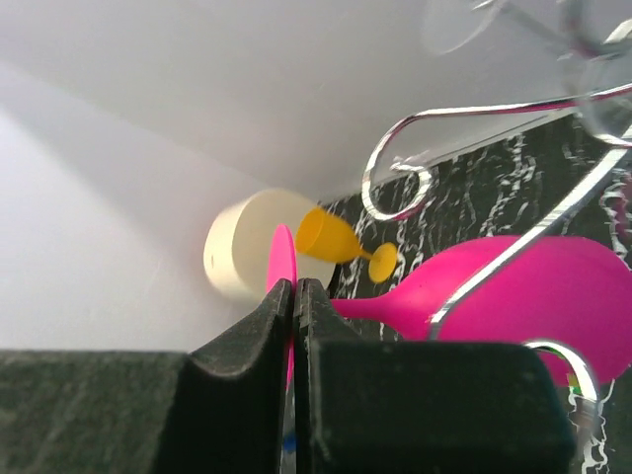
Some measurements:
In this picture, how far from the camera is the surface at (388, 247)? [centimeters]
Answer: 71.7 cm.
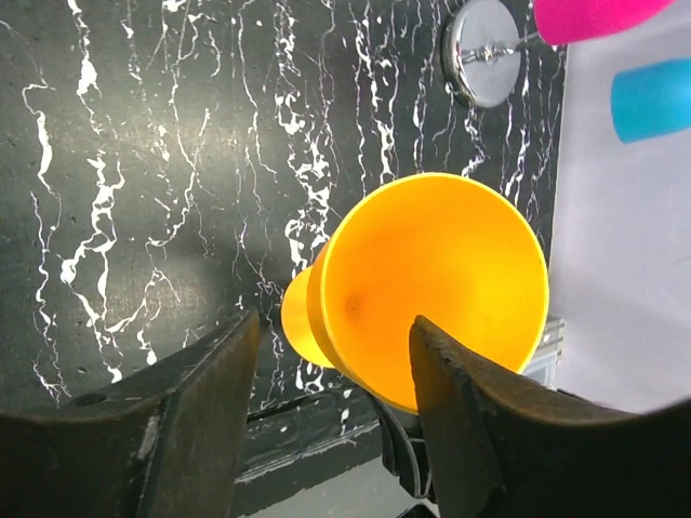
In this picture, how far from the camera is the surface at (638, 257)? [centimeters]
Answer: 70.2 cm.
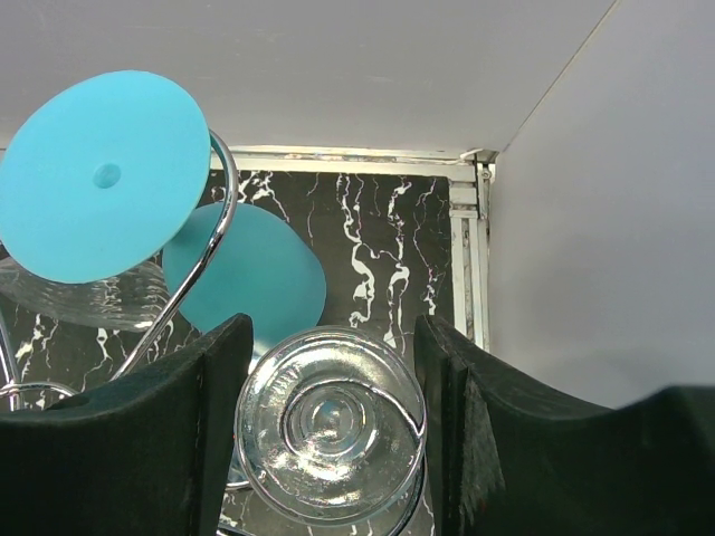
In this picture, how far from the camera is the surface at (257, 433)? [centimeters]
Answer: 12.1 cm.
